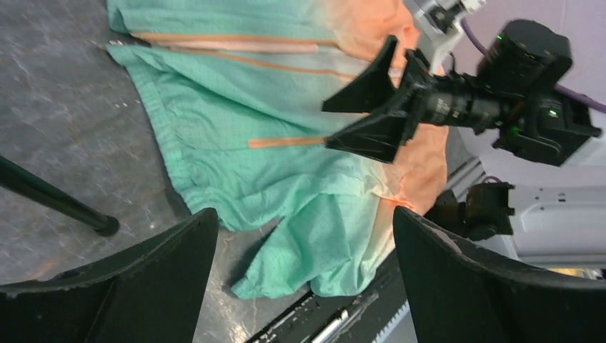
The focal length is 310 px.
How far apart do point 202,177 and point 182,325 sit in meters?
0.257

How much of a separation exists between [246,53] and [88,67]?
0.189m

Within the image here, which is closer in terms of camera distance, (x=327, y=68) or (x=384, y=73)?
(x=384, y=73)

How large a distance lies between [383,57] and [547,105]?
0.588ft

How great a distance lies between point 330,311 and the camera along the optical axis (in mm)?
418

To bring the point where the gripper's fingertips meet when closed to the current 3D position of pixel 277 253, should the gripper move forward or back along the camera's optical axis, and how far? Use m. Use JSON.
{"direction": "forward", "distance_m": 0.219}

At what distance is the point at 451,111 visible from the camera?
33.1 cm

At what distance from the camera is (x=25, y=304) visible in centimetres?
4.7

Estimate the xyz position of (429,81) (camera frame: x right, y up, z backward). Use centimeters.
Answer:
(11.3, 8.5, -28.6)

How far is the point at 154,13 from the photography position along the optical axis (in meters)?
0.325

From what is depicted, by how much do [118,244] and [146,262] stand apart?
256 mm

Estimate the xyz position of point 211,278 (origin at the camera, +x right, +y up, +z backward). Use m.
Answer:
(-0.106, -0.116, -0.337)

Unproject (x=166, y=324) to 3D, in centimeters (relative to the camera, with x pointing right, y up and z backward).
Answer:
(-4.3, -4.6, -9.3)

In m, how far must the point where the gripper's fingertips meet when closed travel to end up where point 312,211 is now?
0.257

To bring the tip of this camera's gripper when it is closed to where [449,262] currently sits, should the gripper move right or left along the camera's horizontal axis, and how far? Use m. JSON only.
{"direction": "right", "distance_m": 0.042}

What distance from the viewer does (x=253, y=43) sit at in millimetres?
434

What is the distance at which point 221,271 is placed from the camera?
34.6cm

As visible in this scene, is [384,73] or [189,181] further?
[384,73]

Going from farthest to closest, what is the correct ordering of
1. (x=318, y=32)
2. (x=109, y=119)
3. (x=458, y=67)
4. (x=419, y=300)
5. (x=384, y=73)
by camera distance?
(x=458, y=67) > (x=318, y=32) > (x=384, y=73) > (x=109, y=119) > (x=419, y=300)

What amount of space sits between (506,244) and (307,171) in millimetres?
644

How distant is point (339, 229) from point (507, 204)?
0.284 m

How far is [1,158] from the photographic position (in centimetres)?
15.5

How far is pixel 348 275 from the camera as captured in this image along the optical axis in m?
0.421

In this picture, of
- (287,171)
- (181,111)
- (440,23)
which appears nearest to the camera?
(440,23)

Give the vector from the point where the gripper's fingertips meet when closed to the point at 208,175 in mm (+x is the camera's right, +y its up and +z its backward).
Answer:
(-111, 15, -201)

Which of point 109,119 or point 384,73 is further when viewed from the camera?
point 384,73

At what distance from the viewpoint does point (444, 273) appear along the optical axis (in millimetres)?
91
